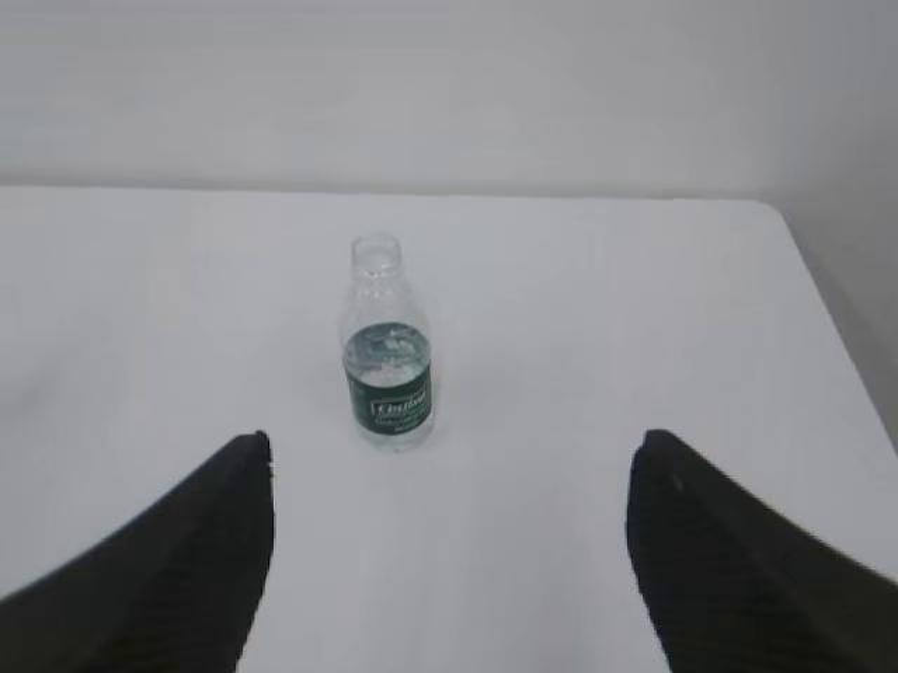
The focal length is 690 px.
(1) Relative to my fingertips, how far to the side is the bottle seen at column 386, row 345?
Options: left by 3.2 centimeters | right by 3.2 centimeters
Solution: left by 3.2 centimeters
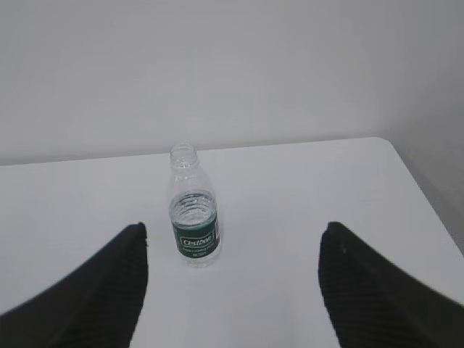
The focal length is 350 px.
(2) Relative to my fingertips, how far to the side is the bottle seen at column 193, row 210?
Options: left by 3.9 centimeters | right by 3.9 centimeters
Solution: left by 3.9 centimeters
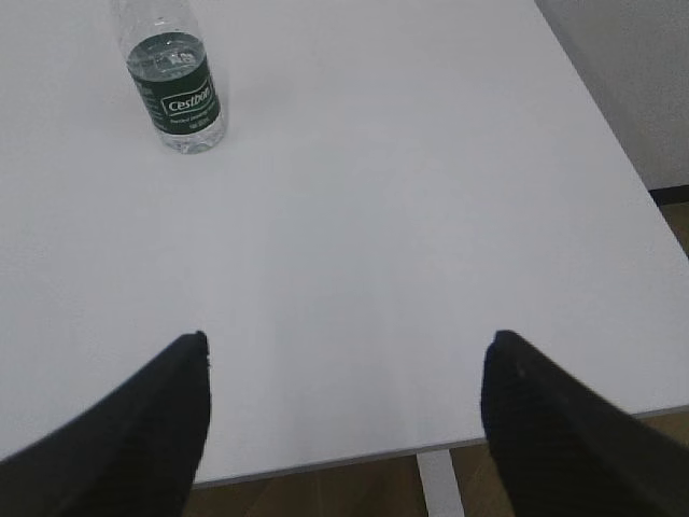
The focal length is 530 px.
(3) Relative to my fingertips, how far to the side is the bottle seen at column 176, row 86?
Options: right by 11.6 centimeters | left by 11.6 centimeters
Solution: left by 11.6 centimeters
